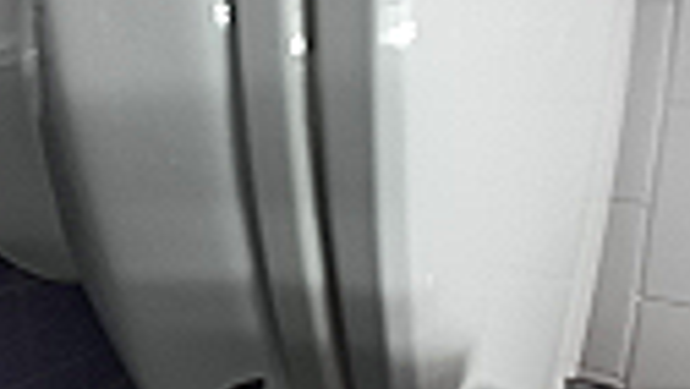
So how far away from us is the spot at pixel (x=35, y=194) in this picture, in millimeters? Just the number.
375
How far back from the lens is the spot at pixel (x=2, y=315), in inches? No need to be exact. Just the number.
18
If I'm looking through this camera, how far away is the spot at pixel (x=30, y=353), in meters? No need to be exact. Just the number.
0.48
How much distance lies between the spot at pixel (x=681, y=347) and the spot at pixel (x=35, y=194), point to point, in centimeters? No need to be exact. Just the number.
56
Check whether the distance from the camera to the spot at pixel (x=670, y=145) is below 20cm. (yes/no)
no
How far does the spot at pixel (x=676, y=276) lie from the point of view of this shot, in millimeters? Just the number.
440
